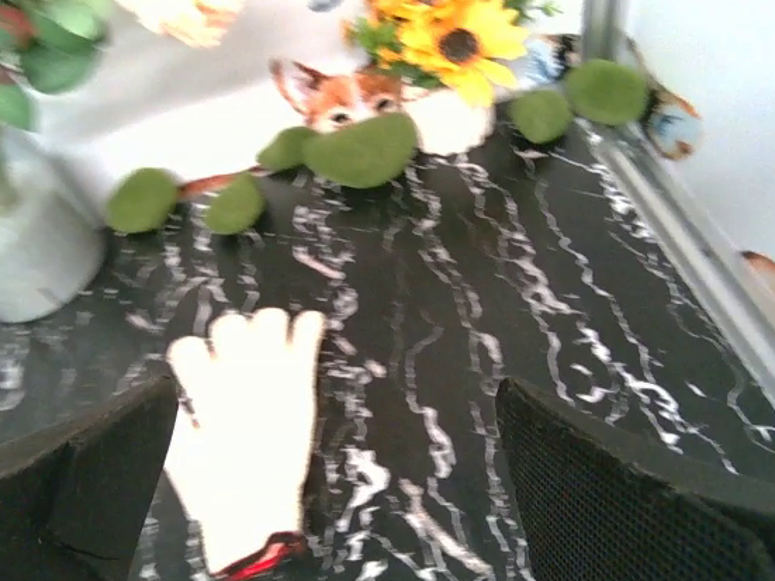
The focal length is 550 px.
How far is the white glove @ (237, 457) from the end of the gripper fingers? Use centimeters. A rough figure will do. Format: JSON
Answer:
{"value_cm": 27}
